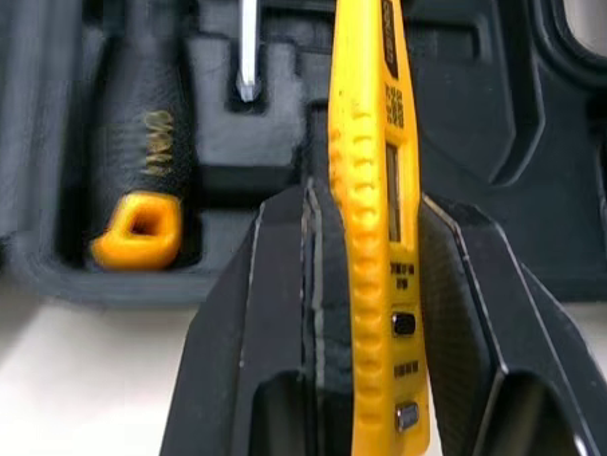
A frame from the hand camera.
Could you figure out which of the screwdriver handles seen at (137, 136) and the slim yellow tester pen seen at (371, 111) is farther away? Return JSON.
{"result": "screwdriver handles"}

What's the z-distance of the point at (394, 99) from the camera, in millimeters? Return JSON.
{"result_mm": 93}

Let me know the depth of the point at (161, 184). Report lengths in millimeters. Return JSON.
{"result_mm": 122}

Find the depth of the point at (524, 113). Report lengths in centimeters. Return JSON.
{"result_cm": 14.4}

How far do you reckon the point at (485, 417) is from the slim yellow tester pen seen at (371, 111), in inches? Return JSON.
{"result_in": 2.0}

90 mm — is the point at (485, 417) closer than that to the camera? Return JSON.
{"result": true}

